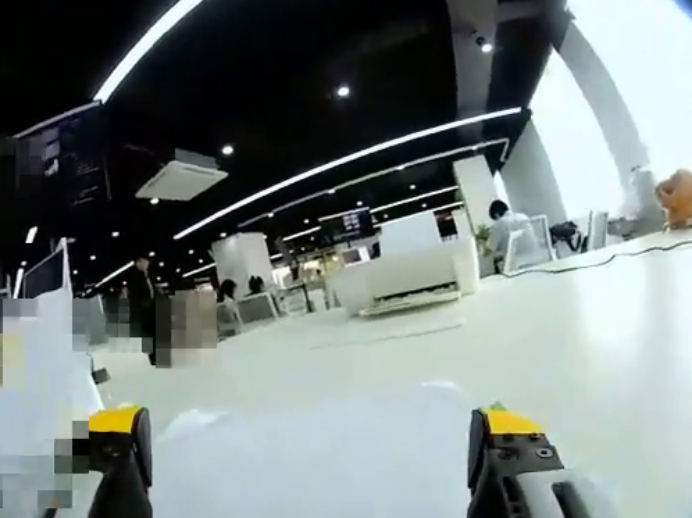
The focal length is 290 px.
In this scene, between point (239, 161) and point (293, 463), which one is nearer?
point (293, 463)

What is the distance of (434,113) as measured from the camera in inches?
143.55

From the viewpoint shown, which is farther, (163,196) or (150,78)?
(163,196)

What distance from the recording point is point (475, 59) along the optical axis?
8.190ft

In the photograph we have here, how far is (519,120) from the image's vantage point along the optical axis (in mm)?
3997

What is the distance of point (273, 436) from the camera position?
0.21 metres

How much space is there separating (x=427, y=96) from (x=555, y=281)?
3.47m

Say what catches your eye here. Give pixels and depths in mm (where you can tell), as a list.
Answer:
- bench (614, 360)
- sheet (309, 499): 122 mm

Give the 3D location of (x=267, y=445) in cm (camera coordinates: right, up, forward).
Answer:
(-5.9, -14.9, 19.3)

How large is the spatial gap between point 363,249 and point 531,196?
12.082 feet

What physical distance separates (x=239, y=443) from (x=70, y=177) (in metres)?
0.90

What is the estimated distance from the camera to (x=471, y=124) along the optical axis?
4.21 m

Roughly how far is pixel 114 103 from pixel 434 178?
560.2 centimetres

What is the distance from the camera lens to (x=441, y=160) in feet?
17.47

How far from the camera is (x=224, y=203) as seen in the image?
471.7cm

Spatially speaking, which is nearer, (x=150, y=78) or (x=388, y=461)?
(x=388, y=461)

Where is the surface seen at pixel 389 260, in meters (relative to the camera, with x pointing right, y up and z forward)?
(0.118, -0.003, 0.784)

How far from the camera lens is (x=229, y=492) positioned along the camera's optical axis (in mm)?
129
